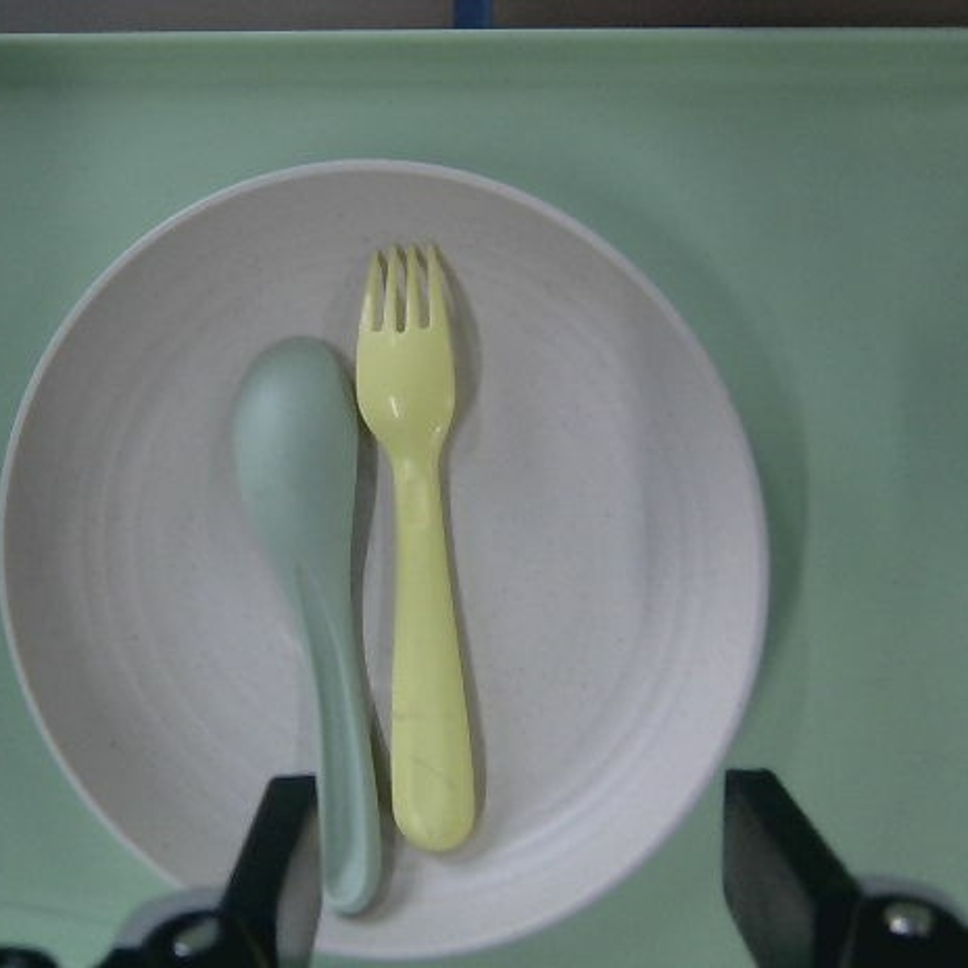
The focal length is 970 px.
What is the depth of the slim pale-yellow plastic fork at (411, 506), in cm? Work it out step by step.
Physical size ≈ 15.8 cm
Edges: (399, 246), (428, 847)
Size in the image = √((428 - 399)² + (847 - 246)²) = 602 px
Distance = focal length × physical size / size in the image = 970 × 15.8 / 602 = 25.5 cm
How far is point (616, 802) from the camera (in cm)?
24.7
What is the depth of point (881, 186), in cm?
24.3
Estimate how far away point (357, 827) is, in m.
0.26
